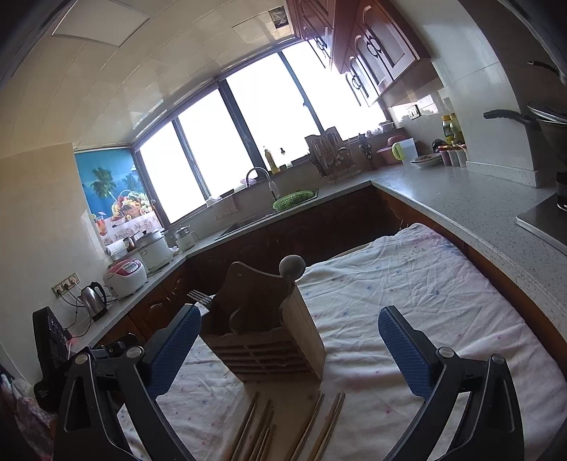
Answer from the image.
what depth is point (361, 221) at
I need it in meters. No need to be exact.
~1.3 m.
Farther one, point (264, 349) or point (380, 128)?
Point (380, 128).
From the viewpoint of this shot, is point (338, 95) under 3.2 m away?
Yes.
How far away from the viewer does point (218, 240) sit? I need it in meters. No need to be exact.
~1.5 m.
